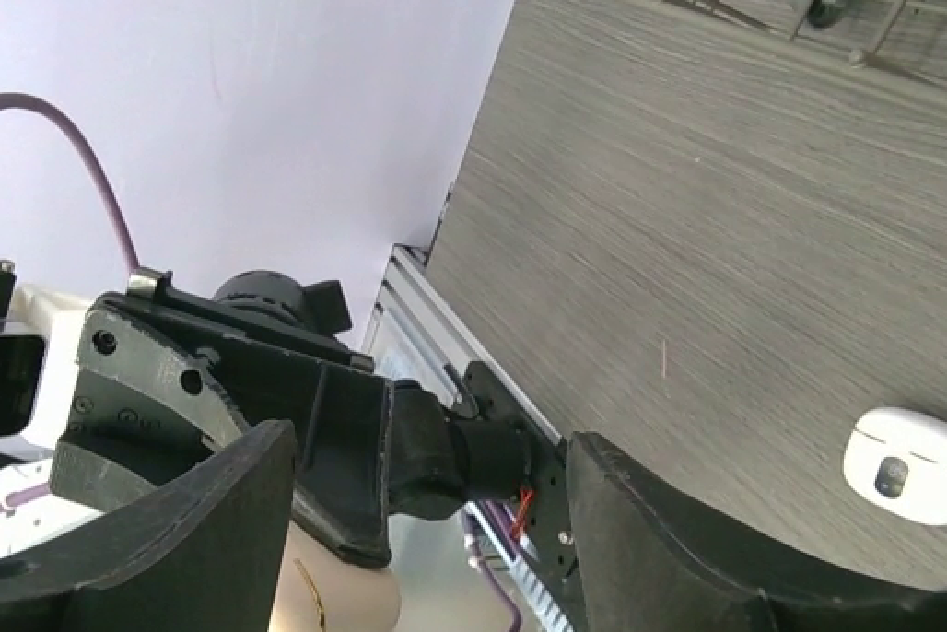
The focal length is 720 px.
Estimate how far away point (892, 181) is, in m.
0.34
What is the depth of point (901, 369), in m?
0.33
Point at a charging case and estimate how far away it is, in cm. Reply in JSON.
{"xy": [911, 463], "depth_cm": 30.6}
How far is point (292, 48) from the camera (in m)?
0.63
